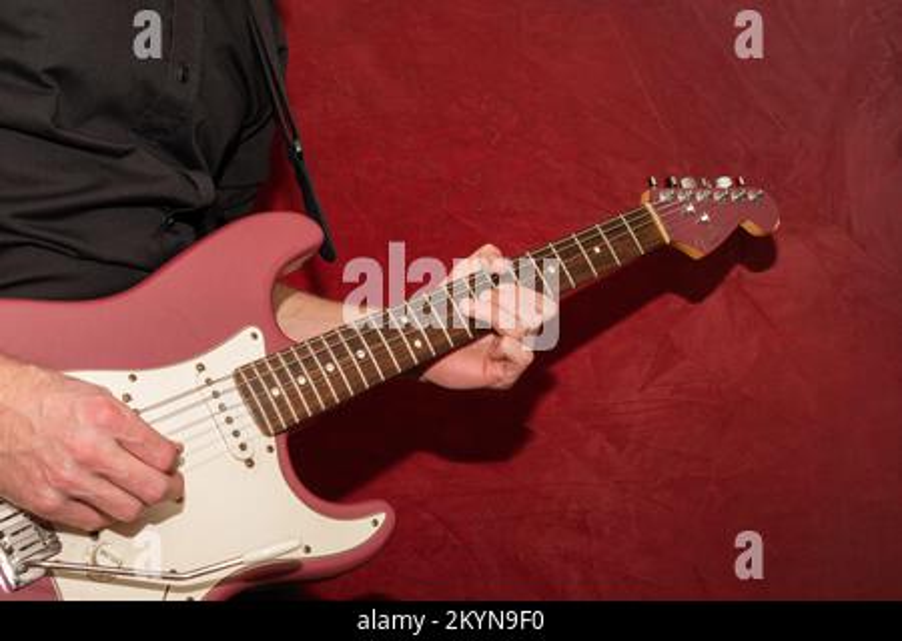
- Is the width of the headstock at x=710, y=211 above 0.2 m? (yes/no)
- no
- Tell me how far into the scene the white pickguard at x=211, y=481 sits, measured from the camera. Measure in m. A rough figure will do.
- ~1.2 m
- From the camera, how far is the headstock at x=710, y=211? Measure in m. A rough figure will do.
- ~1.4 m
